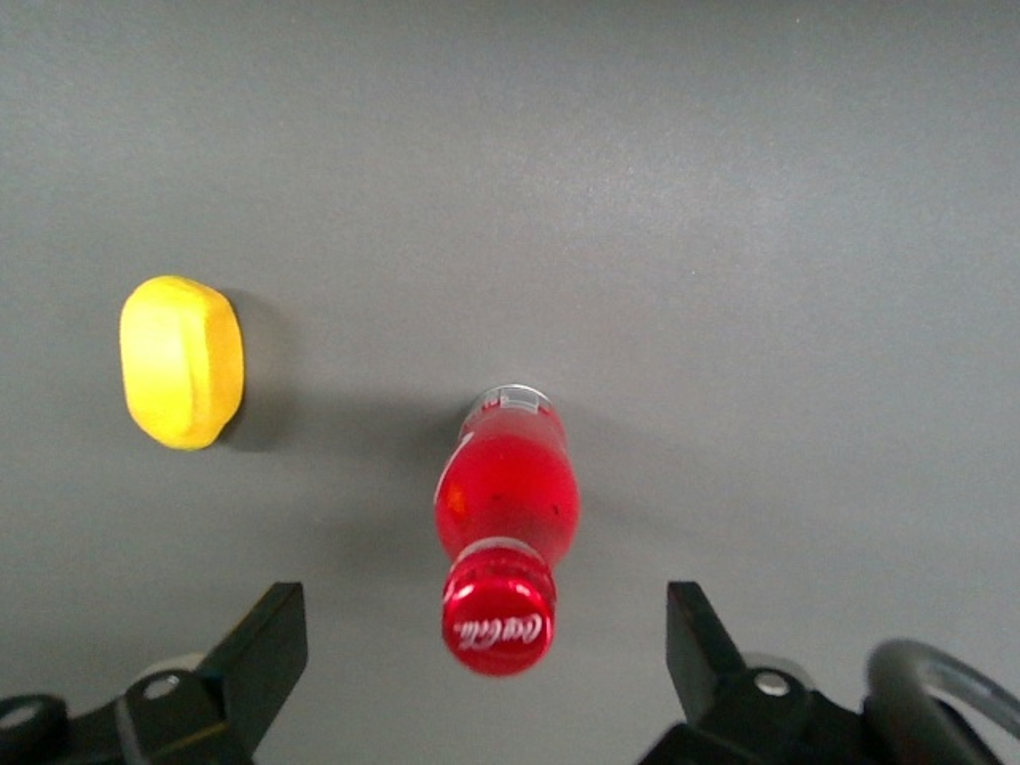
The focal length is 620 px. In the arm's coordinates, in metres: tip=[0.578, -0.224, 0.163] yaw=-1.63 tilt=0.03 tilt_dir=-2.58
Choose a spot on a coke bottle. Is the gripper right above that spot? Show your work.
Coke bottle: at (509, 507)
Spot straight below the gripper: (478, 594)
Error right in the picture ≈ 0.008 m
Error up in the picture ≈ 0.016 m
Picture right, in the arm's axes = (cos(yaw), sin(yaw)) = (cos(-1.63), sin(-1.63)) = (-0.059, -0.998)
Picture up, in the arm's axes = (-sin(yaw), cos(yaw)) = (0.998, -0.059)
Move = error right * picture right + error up * picture up = 0.008 * (-0.059, -0.998) + 0.016 * (0.998, -0.059) = (0.015, -0.009) m
New position = tip + move = (0.578, -0.224) + (0.015, -0.009) = (0.593, -0.233) m
Length of the move = sqrt(0.015^2 + (-0.009)^2) = 0.017 m
Lined up (within 0.02 m)? 0.017 < 0.02, so yes
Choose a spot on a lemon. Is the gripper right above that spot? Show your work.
Lemon: at (182, 364)
Spot straight below the gripper: (478, 594)
Error right in the picture ≈ -0.135 m
Error up in the picture ≈ 0.047 m
Picture right, in the arm's axes = (cos(yaw), sin(yaw)) = (cos(-1.63), sin(-1.63)) = (-0.059, -0.998)
Picture up, in the arm's axes = (-sin(yaw), cos(yaw)) = (0.998, -0.059)
Move = error right * picture right + error up * picture up = -0.135 * (-0.059, -0.998) + 0.047 * (0.998, -0.059) = (0.055, 0.132) m
New position = tip + move = (0.578, -0.224) + (0.055, 0.132) = (0.633, -0.092) m
Length of the move = sqrt(0.055^2 + 0.132^2) = 0.143 m
Lined up (within 0.02 m)? 0.143 >= 0.02, so no
